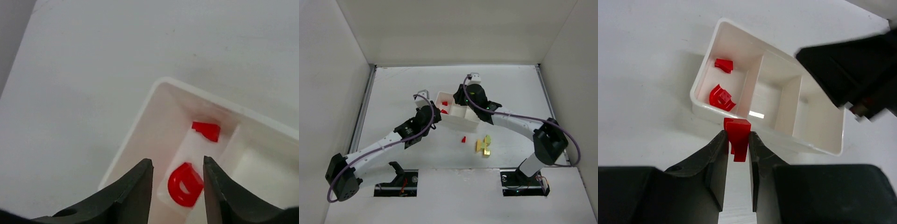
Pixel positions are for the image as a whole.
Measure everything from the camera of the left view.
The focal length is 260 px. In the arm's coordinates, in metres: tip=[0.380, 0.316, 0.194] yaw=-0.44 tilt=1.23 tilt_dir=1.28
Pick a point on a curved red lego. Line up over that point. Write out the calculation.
Curved red lego: at (186, 184)
Going straight down, the gripper lands at: (239, 188)
Offset right in the image ≈ -0.054 m
Offset up in the image ≈ 0.005 m
Image right, in the arm's axes = (cos(yaw), sin(yaw)) = (cos(-0.44), sin(-0.44)) = (0.905, -0.426)
Image up, in the arm's axes = (-sin(yaw), cos(yaw)) = (0.426, 0.905)
Move = offset right × image right + offset up × image up = -0.054 × (0.905, -0.426) + 0.005 × (0.426, 0.905) = (-0.047, 0.028) m
Target = tip + move = (0.380, 0.316) + (-0.047, 0.028) = (0.333, 0.344) m
Distance to move = √((-0.047)² + 0.028²) = 0.055 m
Already lined up (within 0.02 m)? 0.055 ≥ 0.02, so no
